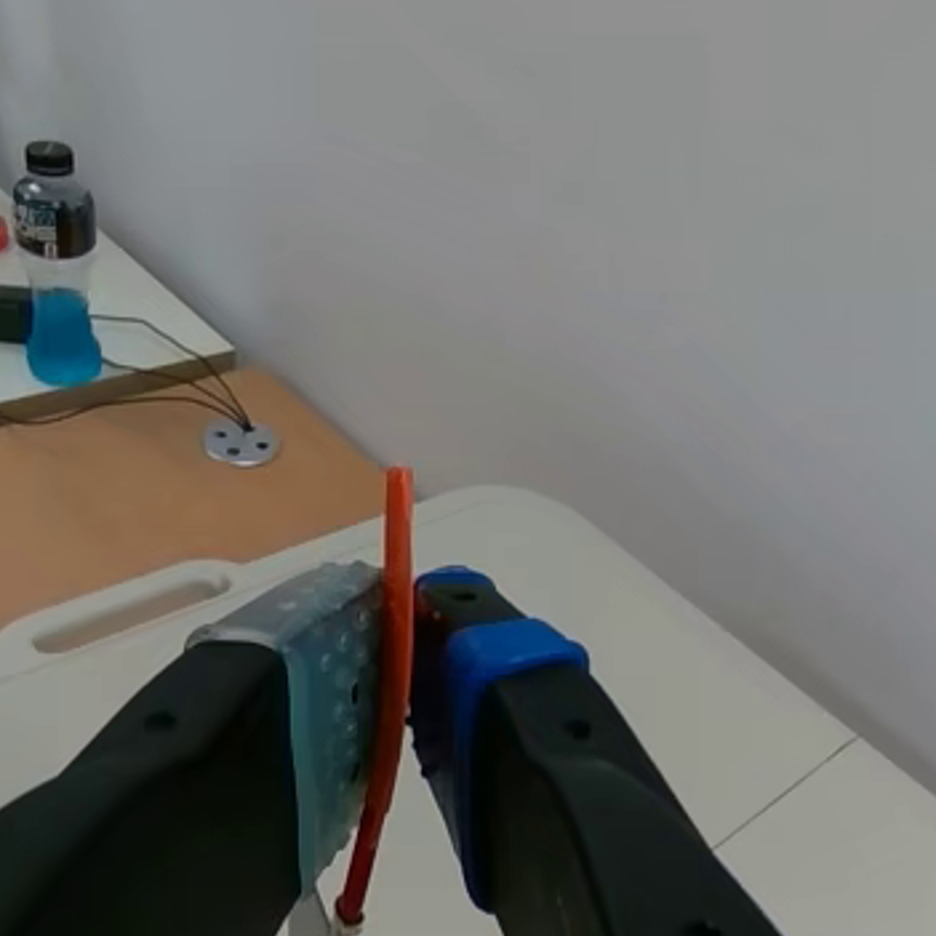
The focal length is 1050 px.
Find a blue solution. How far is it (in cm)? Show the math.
Pixel: (62, 350)
Edge pixels: (65, 289), (65, 385)
Span in the image = 385 - 289 = 96 px
Physical span ≈ 9.1 cm
Distance from the camera = focal length × physical span / span in the image = 1050 × 9.1 / 96 = 99.5 cm
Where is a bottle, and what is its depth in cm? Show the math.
Pixel: (49, 201)
Edge pixels: (51, 141), (61, 384)
Span in the image = √((61 - 51)² + (384 - 141)²) = 243 px
Physical span ≈ 22.4 cm
Distance from the camera = focal length × physical span / span in the image = 1050 × 22.4 / 243 = 96.8 cm
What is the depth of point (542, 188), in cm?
75.9
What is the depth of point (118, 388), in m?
1.034
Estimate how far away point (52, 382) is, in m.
1.005
